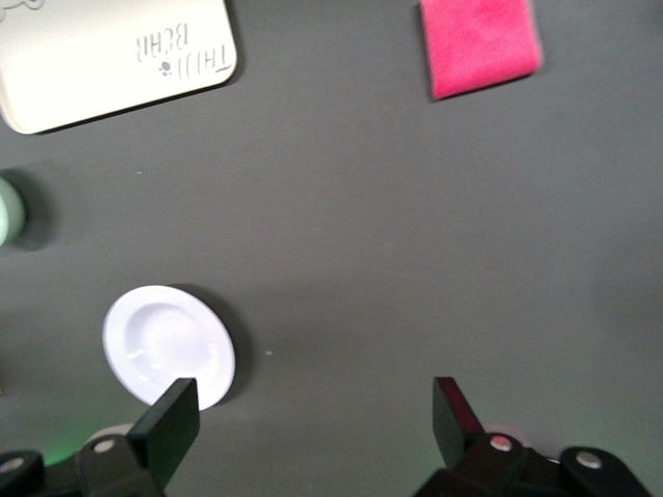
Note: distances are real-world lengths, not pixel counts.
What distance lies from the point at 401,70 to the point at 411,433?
1.747 feet

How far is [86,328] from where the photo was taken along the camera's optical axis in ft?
2.282

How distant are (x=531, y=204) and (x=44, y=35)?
2.342 feet

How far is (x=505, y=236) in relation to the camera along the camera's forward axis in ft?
1.728

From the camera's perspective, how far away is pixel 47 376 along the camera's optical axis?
0.744m

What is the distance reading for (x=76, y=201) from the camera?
631mm

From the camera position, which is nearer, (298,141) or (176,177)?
(298,141)

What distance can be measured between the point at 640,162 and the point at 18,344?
40.44 inches

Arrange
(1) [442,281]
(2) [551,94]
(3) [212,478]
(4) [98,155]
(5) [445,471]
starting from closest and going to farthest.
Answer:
(5) [445,471] → (2) [551,94] → (1) [442,281] → (4) [98,155] → (3) [212,478]

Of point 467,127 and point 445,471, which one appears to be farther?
point 467,127

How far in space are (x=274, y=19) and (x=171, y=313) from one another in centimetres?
45.5

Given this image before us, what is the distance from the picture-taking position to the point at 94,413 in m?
0.747

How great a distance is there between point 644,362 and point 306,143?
546mm

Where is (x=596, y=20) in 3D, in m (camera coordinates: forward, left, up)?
(0.446, -0.294, 0.258)

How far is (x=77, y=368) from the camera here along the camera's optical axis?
0.724 meters

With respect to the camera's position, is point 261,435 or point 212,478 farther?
point 212,478

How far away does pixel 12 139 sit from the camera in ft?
2.049

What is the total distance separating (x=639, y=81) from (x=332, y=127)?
14.23 inches

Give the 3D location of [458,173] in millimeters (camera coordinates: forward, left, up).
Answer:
(517, -160, 99)

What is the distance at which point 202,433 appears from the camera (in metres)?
0.708

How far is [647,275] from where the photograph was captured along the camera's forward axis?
507 mm

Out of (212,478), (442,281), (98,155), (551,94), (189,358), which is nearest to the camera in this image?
(551,94)

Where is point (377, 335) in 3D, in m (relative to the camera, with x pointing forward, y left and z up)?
(0.597, -0.064, -0.128)
